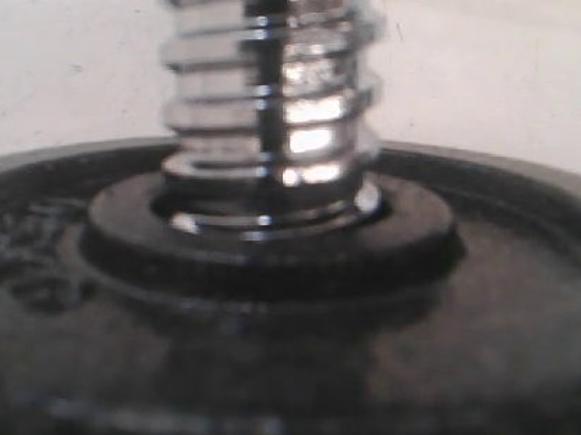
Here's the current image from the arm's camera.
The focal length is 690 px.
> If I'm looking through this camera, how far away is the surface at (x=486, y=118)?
about 18.6 cm
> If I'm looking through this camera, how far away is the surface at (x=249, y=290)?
about 8.1 cm
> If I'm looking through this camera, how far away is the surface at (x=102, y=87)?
about 15.9 cm
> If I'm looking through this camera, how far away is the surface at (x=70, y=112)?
about 15.6 cm
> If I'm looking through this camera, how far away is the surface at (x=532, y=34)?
about 18.5 cm
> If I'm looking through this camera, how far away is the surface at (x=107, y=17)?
about 15.8 cm
